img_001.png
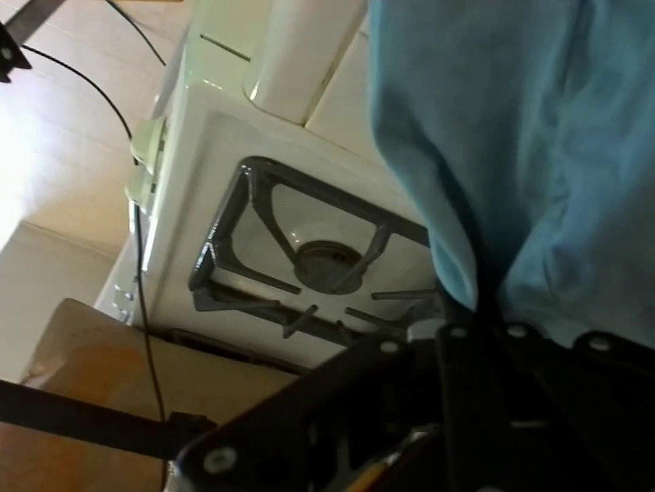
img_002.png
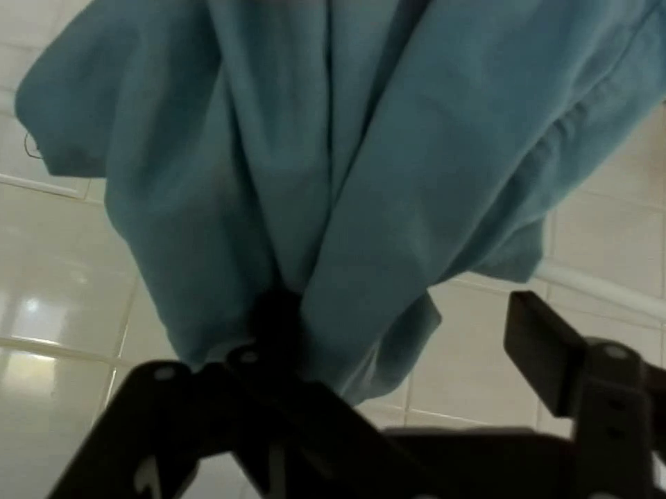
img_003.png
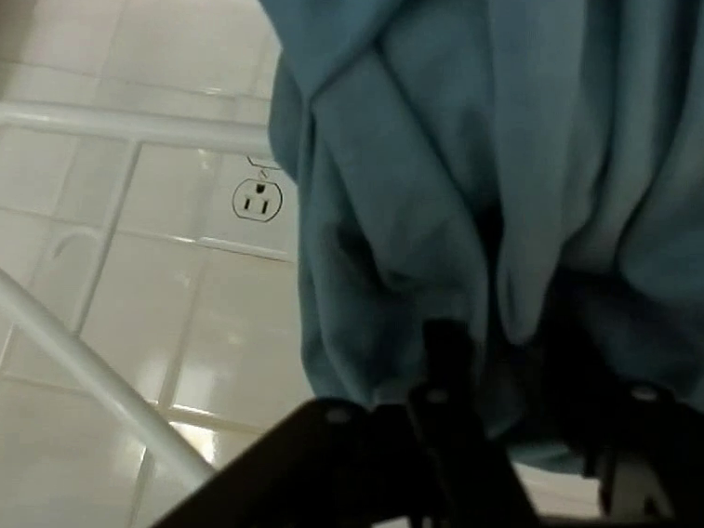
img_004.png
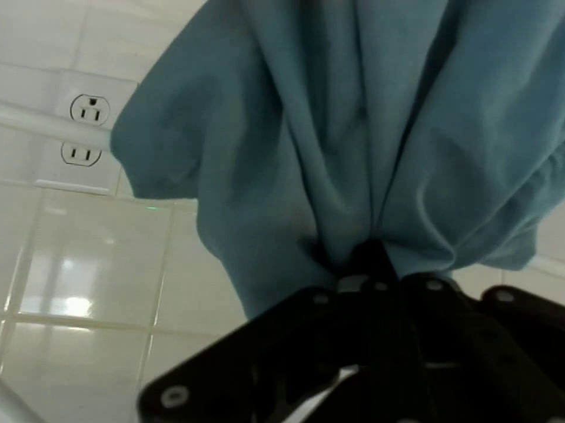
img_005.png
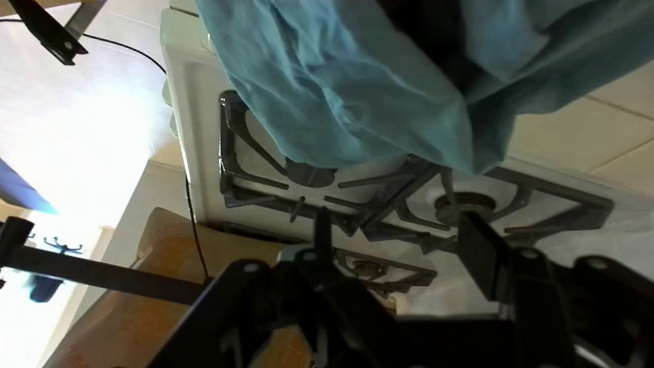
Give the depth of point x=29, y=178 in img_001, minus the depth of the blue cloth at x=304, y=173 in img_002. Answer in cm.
185.0
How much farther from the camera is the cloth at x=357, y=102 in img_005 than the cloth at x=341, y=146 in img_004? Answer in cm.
6.0
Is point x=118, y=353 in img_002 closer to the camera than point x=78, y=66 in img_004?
Yes
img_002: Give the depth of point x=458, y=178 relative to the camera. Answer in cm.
12.0
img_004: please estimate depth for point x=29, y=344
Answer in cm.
37.4
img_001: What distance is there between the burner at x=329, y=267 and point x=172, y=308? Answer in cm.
26.0
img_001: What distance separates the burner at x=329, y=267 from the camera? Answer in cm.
43.2
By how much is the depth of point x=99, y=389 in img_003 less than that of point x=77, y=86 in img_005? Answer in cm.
132.8
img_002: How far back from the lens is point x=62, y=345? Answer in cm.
35.6
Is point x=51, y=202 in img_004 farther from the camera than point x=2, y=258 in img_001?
No
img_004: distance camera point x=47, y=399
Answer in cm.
36.7
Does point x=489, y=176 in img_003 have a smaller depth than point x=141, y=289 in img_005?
Yes
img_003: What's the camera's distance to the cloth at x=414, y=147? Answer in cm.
14.3
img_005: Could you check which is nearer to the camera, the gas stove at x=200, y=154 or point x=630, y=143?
point x=630, y=143
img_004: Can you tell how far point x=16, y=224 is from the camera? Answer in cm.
39.1
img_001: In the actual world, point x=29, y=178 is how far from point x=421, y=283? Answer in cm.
195.5
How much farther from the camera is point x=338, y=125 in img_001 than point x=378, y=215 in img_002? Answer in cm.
19.0
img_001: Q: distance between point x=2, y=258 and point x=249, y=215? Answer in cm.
223.7
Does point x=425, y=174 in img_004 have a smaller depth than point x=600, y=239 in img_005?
Yes
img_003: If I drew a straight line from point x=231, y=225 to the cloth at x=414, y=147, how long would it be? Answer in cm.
34.0
